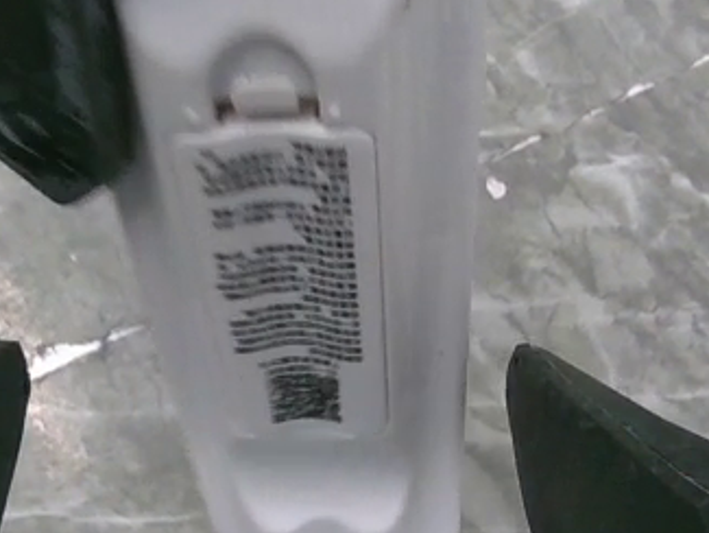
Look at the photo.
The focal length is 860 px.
Pixel (182, 376) is at a depth of 5.3 in.
The z-distance from the camera to pixel (31, 322) is 9.7 in.
The distance from the camera to pixel (585, 237) comes out to 10.3 in.
